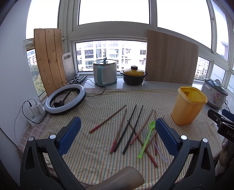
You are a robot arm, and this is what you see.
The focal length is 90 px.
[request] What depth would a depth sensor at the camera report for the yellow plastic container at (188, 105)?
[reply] 24.4 cm.
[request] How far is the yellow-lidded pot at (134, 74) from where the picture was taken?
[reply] 58.0 cm.
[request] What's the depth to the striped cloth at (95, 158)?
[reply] 21.1 cm.
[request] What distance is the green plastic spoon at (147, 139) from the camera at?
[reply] 26.4 cm.
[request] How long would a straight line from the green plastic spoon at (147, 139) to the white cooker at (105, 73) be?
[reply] 43.7 cm.
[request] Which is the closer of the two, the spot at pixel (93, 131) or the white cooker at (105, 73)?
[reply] The spot at pixel (93, 131).
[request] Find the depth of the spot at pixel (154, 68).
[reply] 65.4 cm.
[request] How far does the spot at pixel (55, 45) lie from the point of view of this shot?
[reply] 43.8 cm.
